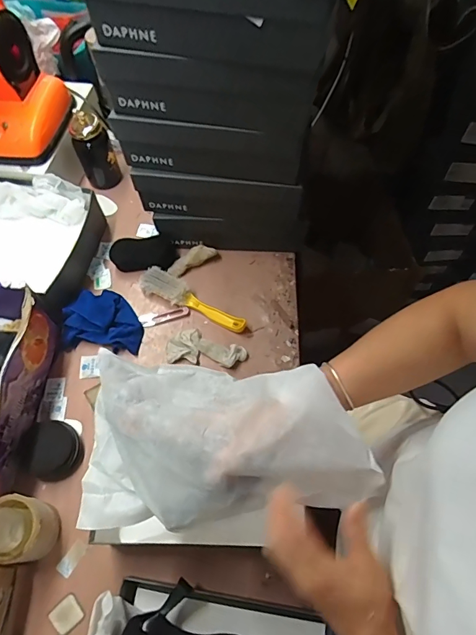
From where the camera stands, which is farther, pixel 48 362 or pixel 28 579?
pixel 48 362

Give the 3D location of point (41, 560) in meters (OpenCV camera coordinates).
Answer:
(-0.297, 0.367, 0.604)

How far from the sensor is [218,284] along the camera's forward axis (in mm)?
831

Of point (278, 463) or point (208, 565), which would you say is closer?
point (278, 463)

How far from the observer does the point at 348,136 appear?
1.107 m

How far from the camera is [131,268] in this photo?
0.864m

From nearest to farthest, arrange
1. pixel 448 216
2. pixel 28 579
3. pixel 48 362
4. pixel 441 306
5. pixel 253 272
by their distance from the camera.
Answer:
pixel 441 306 < pixel 28 579 < pixel 48 362 < pixel 253 272 < pixel 448 216

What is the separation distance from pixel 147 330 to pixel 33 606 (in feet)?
1.536

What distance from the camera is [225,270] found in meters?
0.853

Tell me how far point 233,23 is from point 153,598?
2.496 ft

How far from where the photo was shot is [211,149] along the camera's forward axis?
669 millimetres

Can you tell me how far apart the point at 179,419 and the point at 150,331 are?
0.392 m

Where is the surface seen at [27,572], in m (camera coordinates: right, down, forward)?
(-0.307, 0.372, 0.582)

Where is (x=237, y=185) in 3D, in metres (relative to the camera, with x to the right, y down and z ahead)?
(-0.002, -0.221, 0.722)

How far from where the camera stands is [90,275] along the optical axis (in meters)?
0.864

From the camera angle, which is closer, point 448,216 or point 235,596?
point 235,596

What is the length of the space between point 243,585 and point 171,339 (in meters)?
0.423

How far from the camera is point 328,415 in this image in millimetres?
409

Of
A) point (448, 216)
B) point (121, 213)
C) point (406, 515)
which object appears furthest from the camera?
point (448, 216)

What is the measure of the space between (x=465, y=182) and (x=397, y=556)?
3.031ft

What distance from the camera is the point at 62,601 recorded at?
58.2 cm

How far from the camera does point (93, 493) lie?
451mm

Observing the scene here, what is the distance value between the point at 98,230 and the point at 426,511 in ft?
2.609
